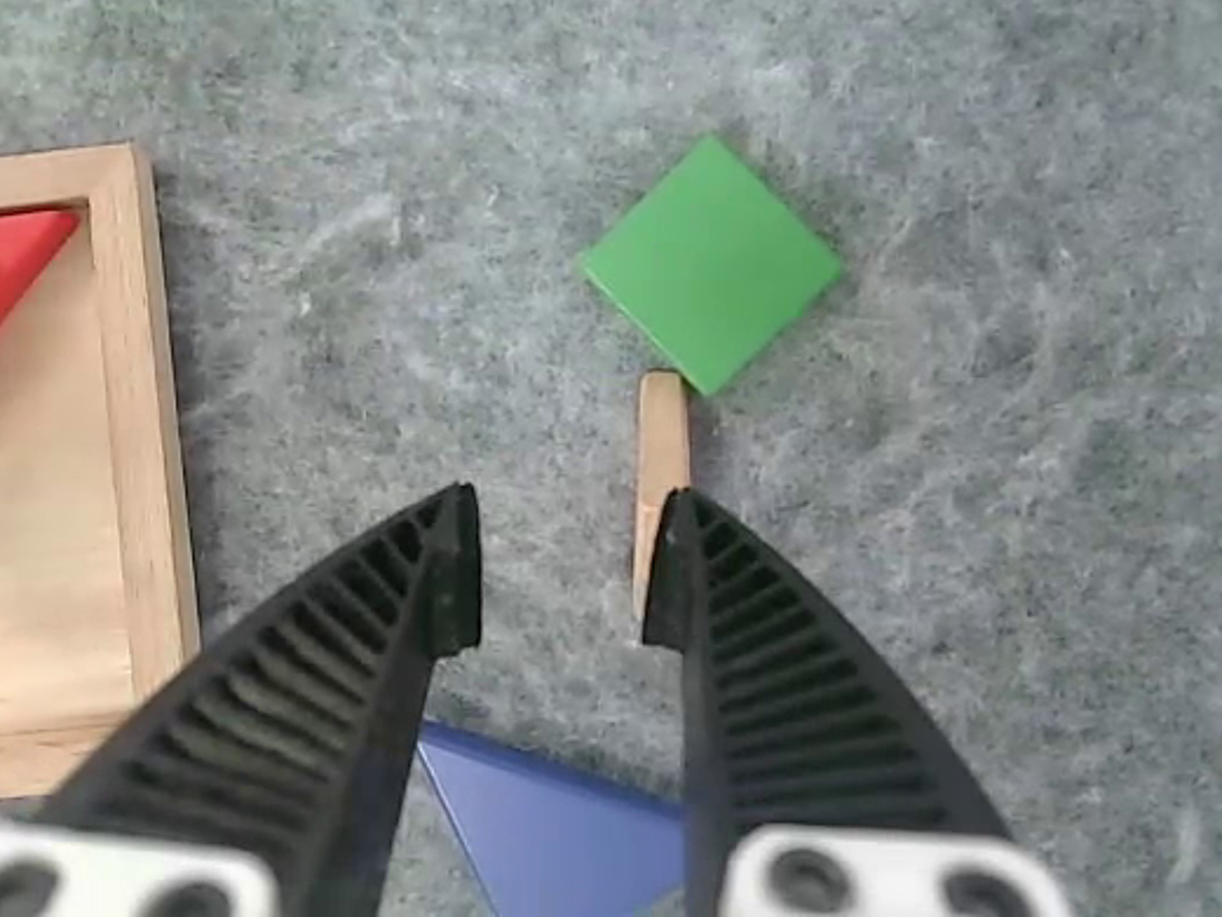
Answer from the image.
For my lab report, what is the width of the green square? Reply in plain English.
For the green square, the width is 3.6 centimetres.

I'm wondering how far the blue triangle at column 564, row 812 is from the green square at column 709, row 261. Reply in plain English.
The direct distance between the green square and the blue triangle works out to 10.5 centimetres.

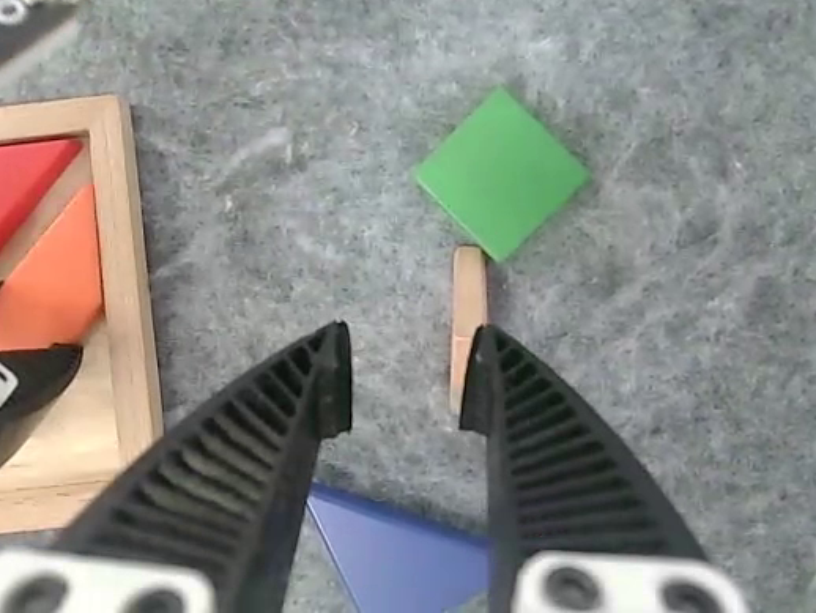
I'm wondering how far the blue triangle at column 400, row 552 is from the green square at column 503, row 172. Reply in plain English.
The direct distance between the green square and the blue triangle works out to 10.8 centimetres.

